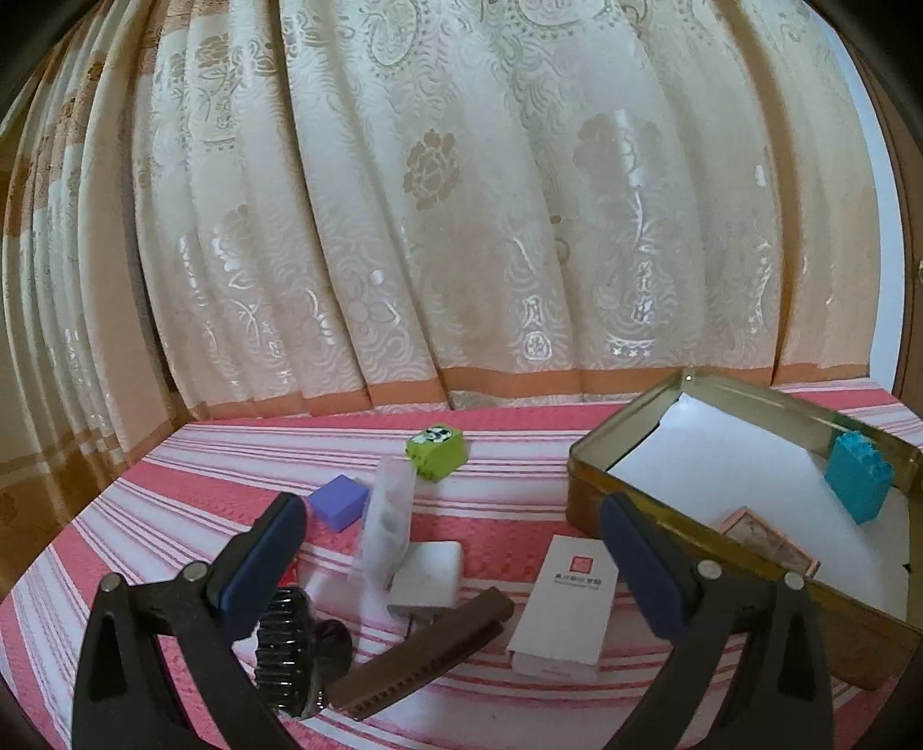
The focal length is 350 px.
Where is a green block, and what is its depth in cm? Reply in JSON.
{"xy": [437, 452], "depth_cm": 28.3}
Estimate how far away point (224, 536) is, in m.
0.244
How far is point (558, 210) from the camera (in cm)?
30.8
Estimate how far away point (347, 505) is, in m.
0.248
